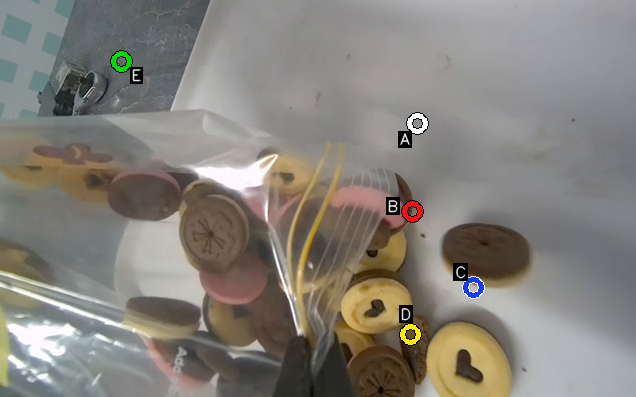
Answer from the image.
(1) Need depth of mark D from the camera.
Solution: From the viewpoint of this photo, mark D is 158 millimetres away.
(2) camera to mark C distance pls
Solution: The distance from the camera to mark C is 154 millimetres.
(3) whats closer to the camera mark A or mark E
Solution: Looking at mark A and mark E, what sits nearer the lens is mark A.
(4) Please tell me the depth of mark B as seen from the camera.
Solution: The estimated depth of mark B from the camera is 170 millimetres.
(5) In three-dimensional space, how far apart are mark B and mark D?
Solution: The estimated distance from mark D to mark B is 51 millimetres.
